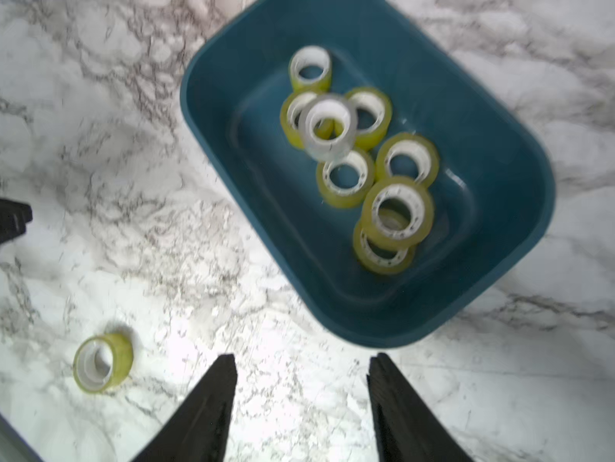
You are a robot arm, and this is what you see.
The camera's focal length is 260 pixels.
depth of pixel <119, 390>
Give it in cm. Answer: Roughly 22.8 cm from the viewpoint.
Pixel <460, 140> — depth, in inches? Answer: Approximately 7.7 in.
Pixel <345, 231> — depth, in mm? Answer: 224 mm.
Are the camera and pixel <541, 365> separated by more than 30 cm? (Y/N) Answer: N.
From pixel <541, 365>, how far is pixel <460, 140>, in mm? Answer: 163 mm
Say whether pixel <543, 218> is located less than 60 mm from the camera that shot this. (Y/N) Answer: N.
